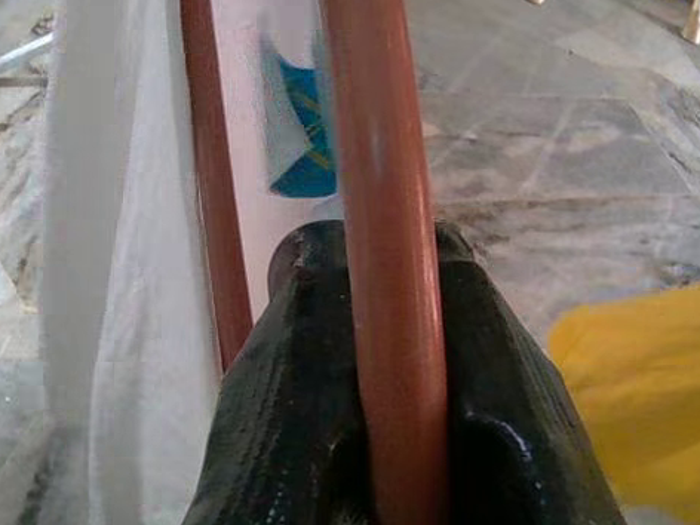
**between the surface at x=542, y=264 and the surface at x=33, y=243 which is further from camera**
The surface at x=542, y=264 is the more distant one.

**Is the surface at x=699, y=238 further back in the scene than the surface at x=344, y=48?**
Yes.

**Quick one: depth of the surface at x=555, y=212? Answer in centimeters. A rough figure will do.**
Roughly 119 cm from the viewpoint.

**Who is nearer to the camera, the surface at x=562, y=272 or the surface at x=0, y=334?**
Going with the surface at x=0, y=334.

